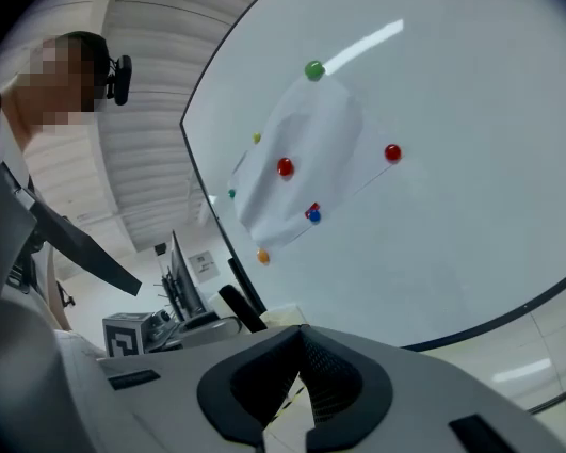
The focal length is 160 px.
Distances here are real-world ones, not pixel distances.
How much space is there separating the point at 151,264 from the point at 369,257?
12.852ft

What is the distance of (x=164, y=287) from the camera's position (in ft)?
4.096

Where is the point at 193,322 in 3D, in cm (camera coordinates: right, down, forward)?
(-13.0, 13.2, 19.3)

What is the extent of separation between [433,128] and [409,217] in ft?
0.411

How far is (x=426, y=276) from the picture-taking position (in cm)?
16.4

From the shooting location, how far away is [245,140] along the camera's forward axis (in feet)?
1.147

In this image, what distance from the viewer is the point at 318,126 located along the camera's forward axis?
230 mm

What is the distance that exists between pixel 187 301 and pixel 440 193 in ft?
5.022

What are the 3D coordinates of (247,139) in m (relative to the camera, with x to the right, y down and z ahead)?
(-0.082, -0.198, 0.344)

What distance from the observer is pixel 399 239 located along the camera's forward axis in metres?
0.185

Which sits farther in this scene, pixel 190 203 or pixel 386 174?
pixel 190 203

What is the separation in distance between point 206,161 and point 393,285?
55.8cm

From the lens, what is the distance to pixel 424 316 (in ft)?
0.543

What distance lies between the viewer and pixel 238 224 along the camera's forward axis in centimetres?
38.6

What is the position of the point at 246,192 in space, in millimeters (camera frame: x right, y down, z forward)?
(-74, -70, 328)

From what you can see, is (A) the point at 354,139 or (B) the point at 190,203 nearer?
(A) the point at 354,139

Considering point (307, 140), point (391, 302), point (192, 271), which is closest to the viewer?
point (391, 302)

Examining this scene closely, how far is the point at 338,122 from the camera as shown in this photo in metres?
0.210

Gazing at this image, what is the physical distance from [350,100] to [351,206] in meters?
0.164

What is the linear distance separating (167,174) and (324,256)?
278.0cm

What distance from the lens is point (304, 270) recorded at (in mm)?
287

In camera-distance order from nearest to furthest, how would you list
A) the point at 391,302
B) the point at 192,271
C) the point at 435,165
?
the point at 435,165, the point at 391,302, the point at 192,271

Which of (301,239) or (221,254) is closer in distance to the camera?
(301,239)
